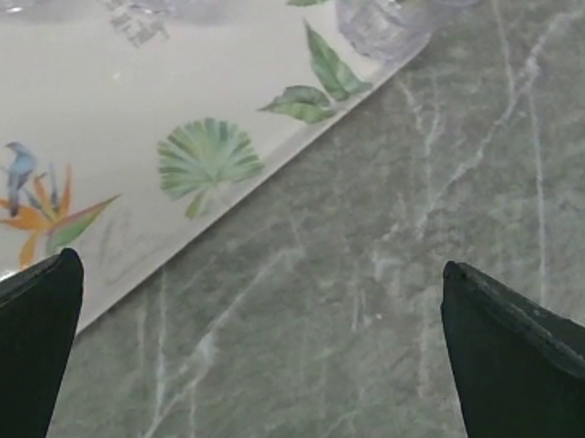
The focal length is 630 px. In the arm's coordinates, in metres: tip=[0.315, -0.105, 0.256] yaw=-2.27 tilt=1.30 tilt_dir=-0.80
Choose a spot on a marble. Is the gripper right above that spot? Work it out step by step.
Marble: pixel (260, 424)
Going straight down, the gripper lands at: (125, 381)
Offset right in the picture ≈ 0.081 m
Offset up in the picture ≈ -0.021 m
Picture right, in the arm's axes = (cos(yaw), sin(yaw)) = (cos(-2.27), sin(-2.27)) = (-0.644, -0.765)
Picture up, in the arm's axes = (-sin(yaw), cos(yaw)) = (0.765, -0.644)
Move = offset right × picture right + offset up × picture up = 0.081 × (-0.644, -0.765) + (-0.021) × (0.765, -0.644) = (-0.068, -0.048) m
Target = tip + move = (0.315, -0.105) + (-0.068, -0.048) = (0.247, -0.153) m
Distance to move = √((-0.068)² + (-0.048)²) = 0.083 m
Lined up (within 0.02 m)? 0.083 ≥ 0.02, so no
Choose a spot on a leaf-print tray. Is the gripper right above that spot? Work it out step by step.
Leaf-print tray: pixel (87, 126)
Going straight down, the gripper lands at: (125, 381)
Offset right in the picture ≈ -0.041 m
Offset up in the picture ≈ 0.148 m
Picture right, in the arm's axes = (cos(yaw), sin(yaw)) = (cos(-2.27), sin(-2.27)) = (-0.644, -0.765)
Picture up, in the arm's axes = (-sin(yaw), cos(yaw)) = (0.765, -0.644)
Move = offset right × picture right + offset up × picture up = -0.041 × (-0.644, -0.765) + 0.148 × (0.765, -0.644) = (0.140, -0.064) m
Target = tip + move = (0.315, -0.105) + (0.140, -0.064) = (0.455, -0.169) m
Distance to move = √(0.140² + (-0.064)²) = 0.154 m
Lined up (within 0.02 m)? 0.154 ≥ 0.02, so no
